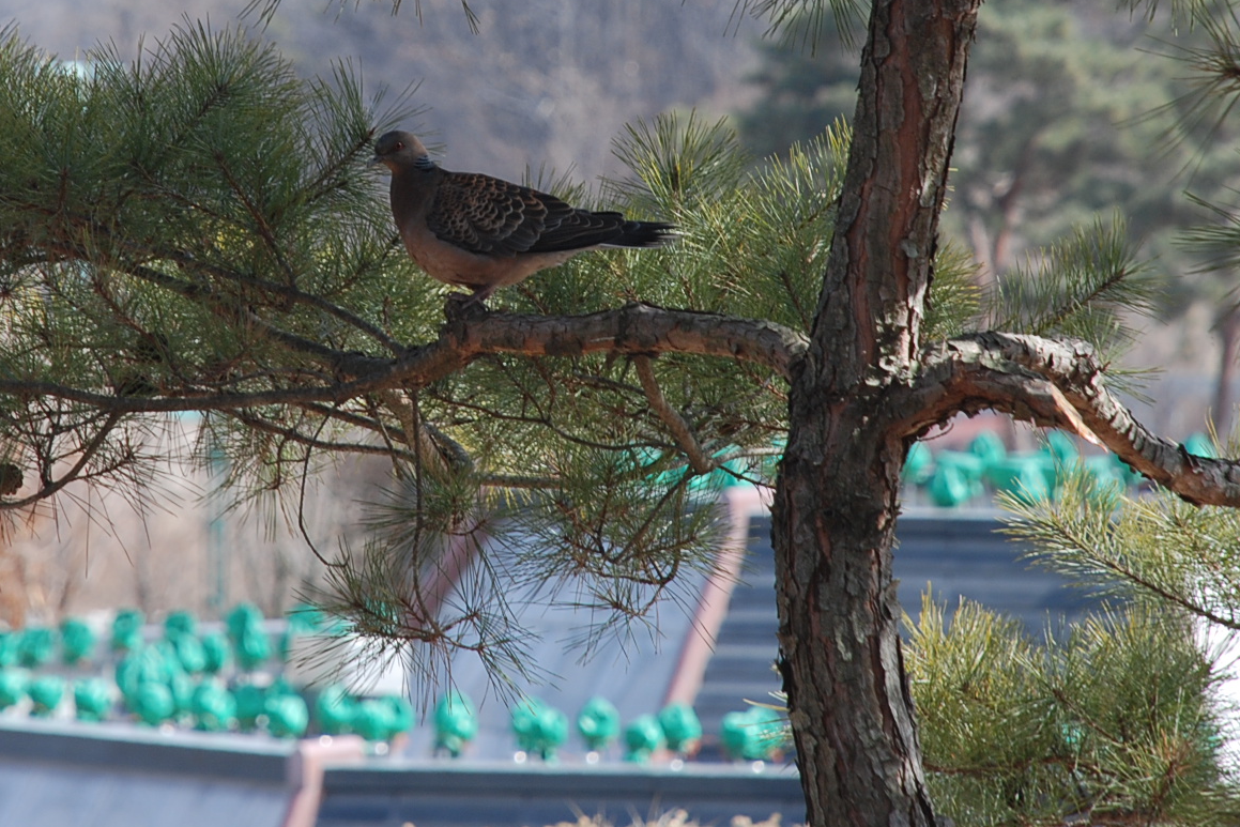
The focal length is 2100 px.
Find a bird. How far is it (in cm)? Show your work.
Location: (491, 225)
Edges: (389, 200), (668, 242)
Size in pixels = sqrt((668 - 389)**2 + (242 - 200)**2) = 282 px
Physical size ~ 28.5 cm
Distance from the camera = focal length * physical size / size in pixels = 2100 * 28.5 / 282 = 212.2 cm
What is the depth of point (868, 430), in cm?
171.0
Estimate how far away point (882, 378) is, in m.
1.719
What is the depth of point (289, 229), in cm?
201.7
